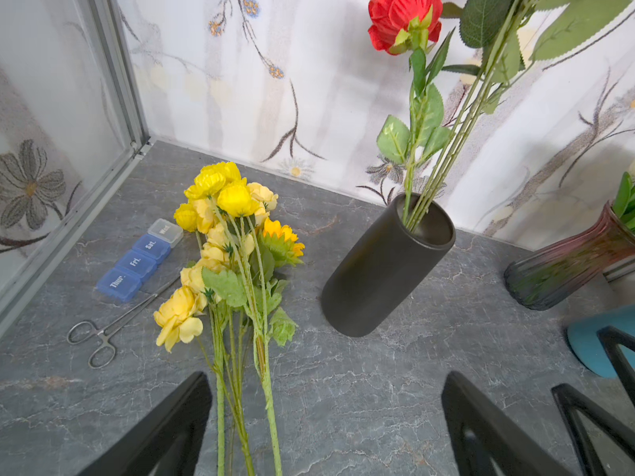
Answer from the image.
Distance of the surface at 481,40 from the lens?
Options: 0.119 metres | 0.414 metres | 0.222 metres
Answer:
0.222 metres
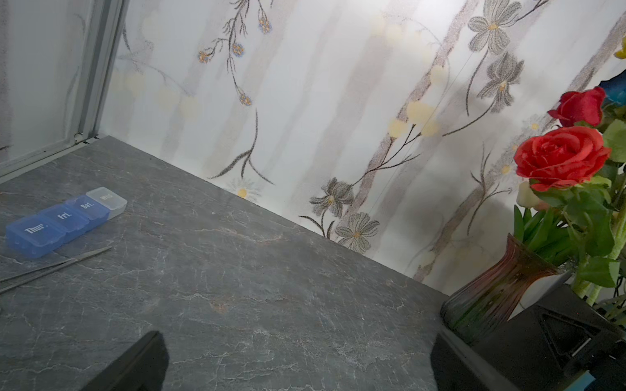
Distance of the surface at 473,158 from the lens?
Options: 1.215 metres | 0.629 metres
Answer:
0.629 metres
